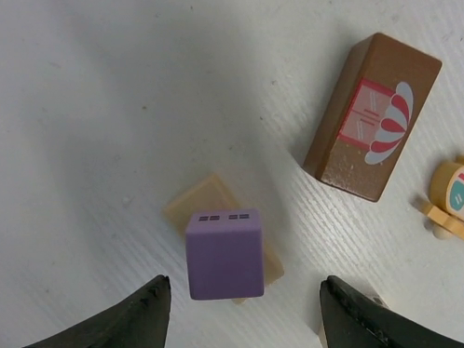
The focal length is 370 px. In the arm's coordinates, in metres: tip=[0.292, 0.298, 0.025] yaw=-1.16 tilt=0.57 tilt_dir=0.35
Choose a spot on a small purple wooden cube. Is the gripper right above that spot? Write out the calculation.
Small purple wooden cube: pixel (223, 244)
Going straight down, the gripper lands at: (244, 283)
Gap right in the picture ~ -0.009 m
Gap up in the picture ~ 0.017 m
Picture right, in the arm's axes = (cos(yaw), sin(yaw)) = (cos(-1.16), sin(-1.16)) = (0.399, -0.917)
Picture up, in the arm's axes = (-sin(yaw), cos(yaw)) = (0.917, 0.399)
Move = gap right * picture right + gap up * picture up = -0.009 * (0.399, -0.917) + 0.017 * (0.917, 0.399) = (0.012, 0.015) m
Target = tip + move = (0.292, 0.298) + (0.012, 0.015) = (0.304, 0.313) m
Length of the move = sqrt(0.012**2 + 0.015**2) = 0.019 m
Lined up (within 0.02 m)? 0.019 < 0.02, so yes
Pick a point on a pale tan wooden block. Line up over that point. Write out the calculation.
Pale tan wooden block: pixel (211, 194)
Going straight down, the gripper lands at: (244, 283)
Gap right in the picture ~ -0.015 m
Gap up in the picture ~ 0.031 m
Picture right, in the arm's axes = (cos(yaw), sin(yaw)) = (cos(-1.16), sin(-1.16)) = (0.399, -0.917)
Picture up, in the arm's axes = (-sin(yaw), cos(yaw)) = (0.917, 0.399)
Move = gap right * picture right + gap up * picture up = -0.015 * (0.399, -0.917) + 0.031 * (0.917, 0.399) = (0.022, 0.026) m
Target = tip + move = (0.292, 0.298) + (0.022, 0.026) = (0.314, 0.324) m
Length of the move = sqrt(0.022**2 + 0.026**2) = 0.034 m
Lined up already (within 0.02 m)? 0.034 >= 0.02, so no
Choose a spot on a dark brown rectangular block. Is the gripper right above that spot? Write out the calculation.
Dark brown rectangular block: pixel (387, 79)
Going straight down, the gripper lands at: (244, 283)
Gap right in the picture ~ 0.055 m
Gap up in the picture ~ 0.079 m
Picture right, in the arm's axes = (cos(yaw), sin(yaw)) = (cos(-1.16), sin(-1.16)) = (0.399, -0.917)
Picture up, in the arm's axes = (-sin(yaw), cos(yaw)) = (0.917, 0.399)
Move = gap right * picture right + gap up * picture up = 0.055 * (0.399, -0.917) + 0.079 * (0.917, 0.399) = (0.094, -0.019) m
Target = tip + move = (0.292, 0.298) + (0.094, -0.019) = (0.386, 0.279) m
Length of the move = sqrt(0.094**2 + (-0.019)**2) = 0.096 m
Lined up (within 0.02 m)? 0.096 >= 0.02, so no
